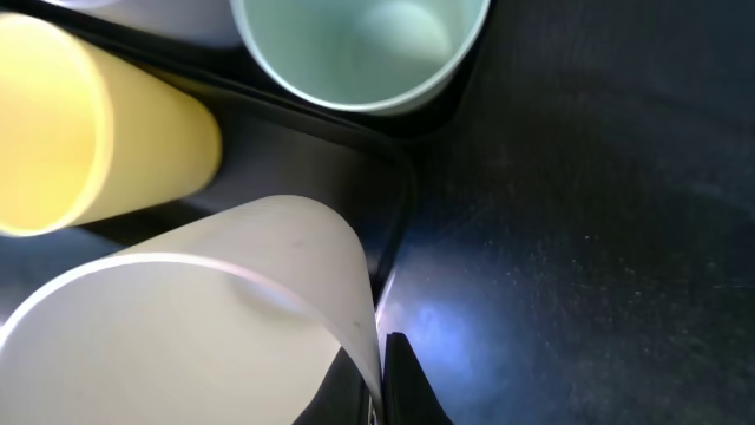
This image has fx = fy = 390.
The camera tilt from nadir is 11°.
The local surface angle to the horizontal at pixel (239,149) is 1°.
